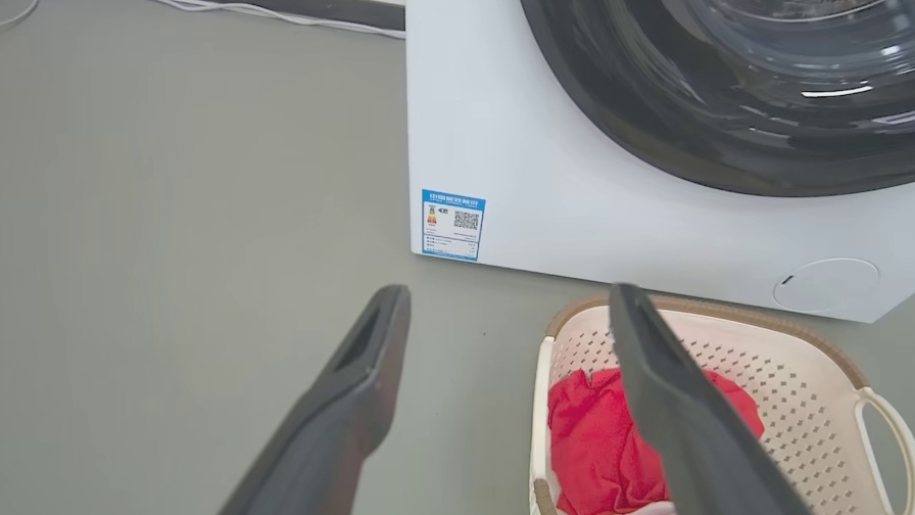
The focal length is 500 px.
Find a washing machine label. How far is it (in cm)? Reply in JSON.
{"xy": [449, 211], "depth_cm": 56.2}
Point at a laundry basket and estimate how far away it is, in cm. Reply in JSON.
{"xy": [793, 371], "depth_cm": 49.5}
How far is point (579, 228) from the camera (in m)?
0.562
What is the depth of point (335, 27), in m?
0.923
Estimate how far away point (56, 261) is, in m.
0.554
